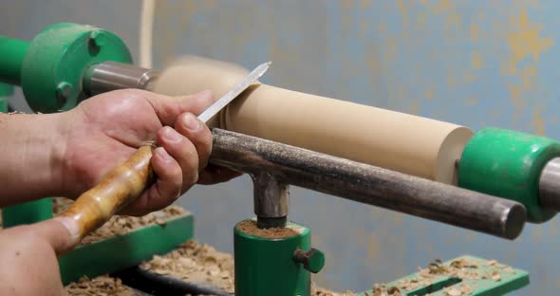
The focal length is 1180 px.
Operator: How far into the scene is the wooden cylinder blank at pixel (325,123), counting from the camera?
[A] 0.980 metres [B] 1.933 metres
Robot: [A]
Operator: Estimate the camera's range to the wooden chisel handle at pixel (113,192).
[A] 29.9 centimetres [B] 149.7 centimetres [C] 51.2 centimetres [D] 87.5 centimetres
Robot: [D]
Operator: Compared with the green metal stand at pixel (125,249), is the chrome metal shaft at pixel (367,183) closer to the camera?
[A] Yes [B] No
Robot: [A]
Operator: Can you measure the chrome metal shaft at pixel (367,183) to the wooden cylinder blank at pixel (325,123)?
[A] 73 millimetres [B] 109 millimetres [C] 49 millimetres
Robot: [B]
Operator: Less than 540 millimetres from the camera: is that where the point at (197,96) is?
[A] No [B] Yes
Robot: [A]
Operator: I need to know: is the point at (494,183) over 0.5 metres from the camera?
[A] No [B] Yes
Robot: [B]
